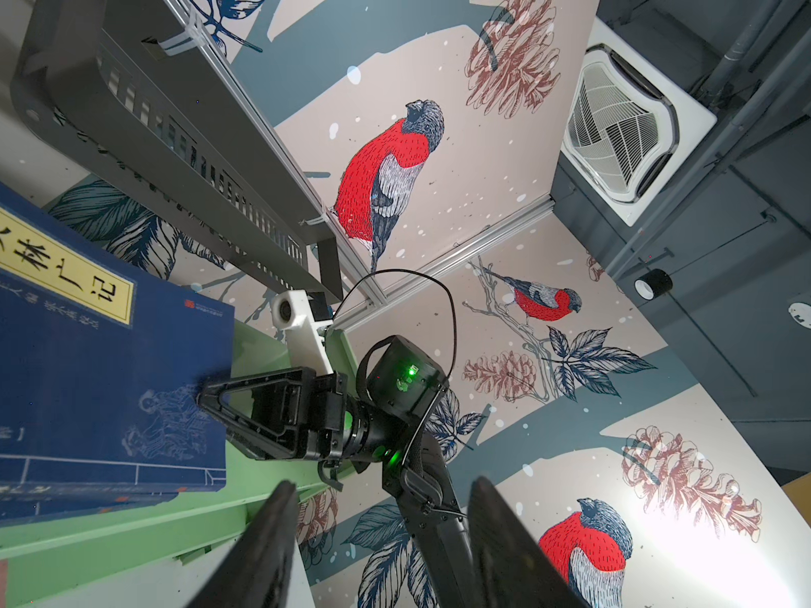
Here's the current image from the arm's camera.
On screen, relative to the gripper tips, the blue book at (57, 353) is higher.
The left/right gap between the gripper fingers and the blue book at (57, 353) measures 16.0 centimetres to the left.
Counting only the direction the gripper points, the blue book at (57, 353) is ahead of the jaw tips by 7.7 centimetres.
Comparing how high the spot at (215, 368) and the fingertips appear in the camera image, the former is higher.
